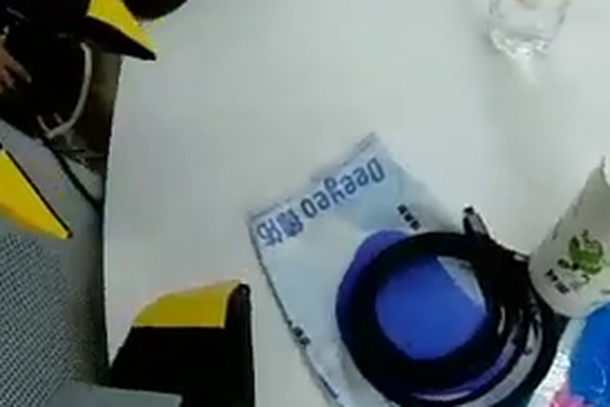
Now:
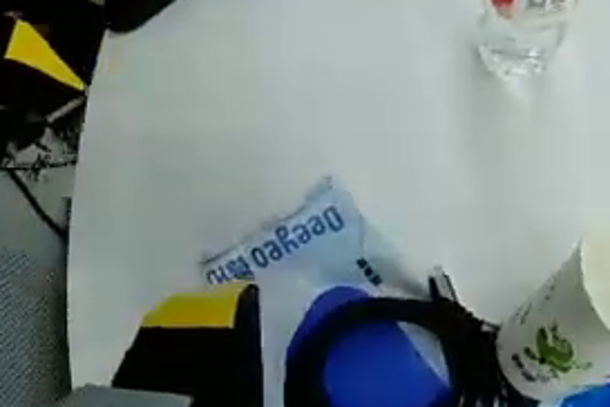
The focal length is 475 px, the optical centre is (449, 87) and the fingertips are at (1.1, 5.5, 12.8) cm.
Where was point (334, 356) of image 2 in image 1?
[383, 291]
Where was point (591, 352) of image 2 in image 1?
out of view
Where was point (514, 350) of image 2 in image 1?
[547, 267]
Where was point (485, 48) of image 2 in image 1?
[495, 30]
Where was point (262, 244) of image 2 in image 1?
[311, 195]
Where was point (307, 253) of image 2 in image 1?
[352, 203]
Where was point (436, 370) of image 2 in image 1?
[474, 299]
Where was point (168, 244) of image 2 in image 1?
[215, 203]
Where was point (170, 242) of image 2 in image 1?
[217, 201]
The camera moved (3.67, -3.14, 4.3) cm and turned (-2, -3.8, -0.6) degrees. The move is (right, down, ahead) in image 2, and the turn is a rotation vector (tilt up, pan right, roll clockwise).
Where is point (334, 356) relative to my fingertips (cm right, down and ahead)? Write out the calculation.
Match in image 1: (383, 291)
Lens distortion: too large to triangulate
Depth by eye ≈ 20.4 cm
Right of the camera ≈ -5.7 cm
Down from the camera ≈ 13.4 cm
Offset = (right, down, depth) - fingertips = (-5.7, 13.4, 20.4) - (1.1, 5.5, 12.8) = (-6.8, 7.9, 7.6) cm
If I closed now, would that point be between the fingertips? no
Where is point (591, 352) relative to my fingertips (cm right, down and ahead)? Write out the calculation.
Match in image 1: out of view, so can't triangulate
Depth by eye ≈ 15.0 cm
Right of the camera ≈ 5.2 cm
Down from the camera ≈ 9.8 cm
Offset = (right, down, depth) - fingertips = (5.2, 9.8, 15.0) - (1.1, 5.5, 12.8) = (4.1, 4.3, 2.2) cm
If I closed now, would that point be between the fingertips? no
